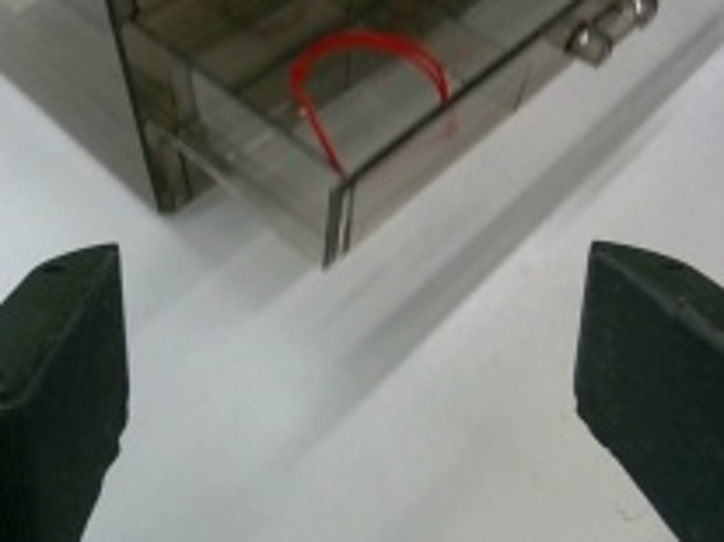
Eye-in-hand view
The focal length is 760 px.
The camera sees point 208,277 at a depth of 230 millimeters.
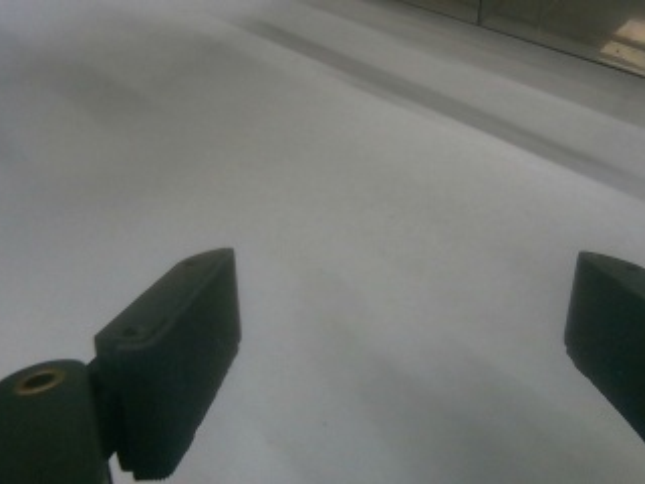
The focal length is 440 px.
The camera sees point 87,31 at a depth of 293 millimeters.
